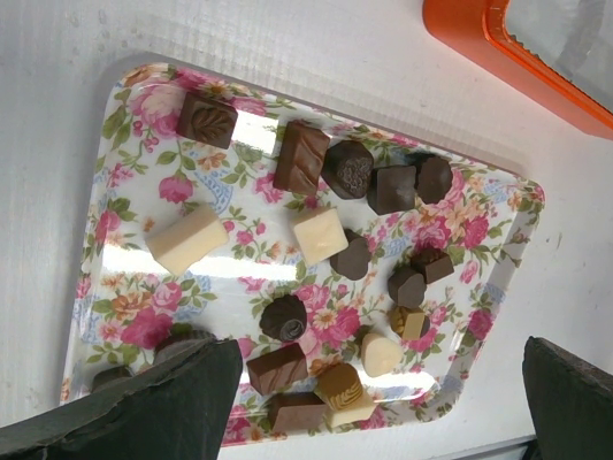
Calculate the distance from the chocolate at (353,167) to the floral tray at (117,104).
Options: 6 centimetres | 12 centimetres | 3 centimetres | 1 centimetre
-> 12 centimetres
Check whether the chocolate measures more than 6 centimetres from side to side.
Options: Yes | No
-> No
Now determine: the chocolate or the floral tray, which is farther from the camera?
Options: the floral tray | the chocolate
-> the chocolate
